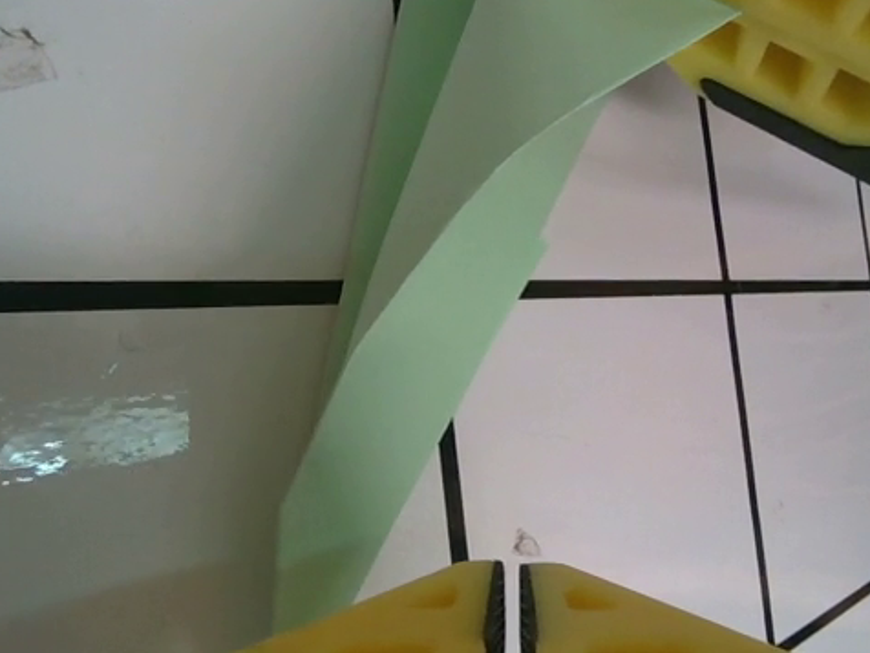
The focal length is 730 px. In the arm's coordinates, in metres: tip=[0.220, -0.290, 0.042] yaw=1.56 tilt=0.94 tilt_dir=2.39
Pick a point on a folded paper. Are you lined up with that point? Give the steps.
Folded paper: pixel (452, 255)
Spot straight below the gripper: (372, 567)
Offset right in the image ≈ 0.014 m
Offset up in the image ≈ 0.055 m
Image right, in the arm's axes = (cos(yaw), sin(yaw)) = (cos(1.56), sin(1.56)) = (0.011, 1.000)
Image up, in the arm's axes = (-sin(yaw), cos(yaw)) = (-1.000, 0.011)
Move = offset right × image right + offset up × image up = 0.014 × (0.011, 1.000) + 0.055 × (-1.000, 0.011) = (-0.055, 0.015) m
New position = tip + move = (0.220, -0.290) + (-0.055, 0.015) = (0.165, -0.275) m
Length of the move = √((-0.055)² + 0.015²) = 0.057 m
Lined up (within 0.02 m)? 0.057 ≥ 0.02, so no
